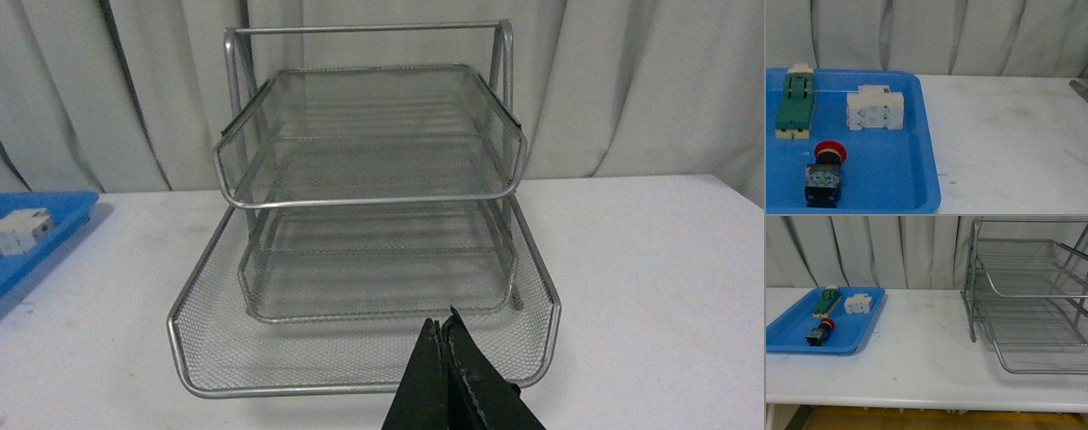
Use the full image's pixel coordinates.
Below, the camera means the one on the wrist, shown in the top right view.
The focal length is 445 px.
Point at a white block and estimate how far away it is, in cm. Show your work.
Pixel: (876, 110)
Endpoints: (846, 107), (904, 107)
Size in the image = 904 - 846 = 58 px
True size ≈ 7.8 cm
Depth = focal length · true size / size in the image = 445 · 7.8 / 58 = 59.8 cm
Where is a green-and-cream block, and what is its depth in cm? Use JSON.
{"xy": [796, 103], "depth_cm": 62.3}
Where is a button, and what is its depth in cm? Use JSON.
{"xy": [827, 172], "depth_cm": 48.4}
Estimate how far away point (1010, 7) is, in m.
0.690
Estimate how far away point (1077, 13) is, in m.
0.683
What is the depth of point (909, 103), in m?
0.646
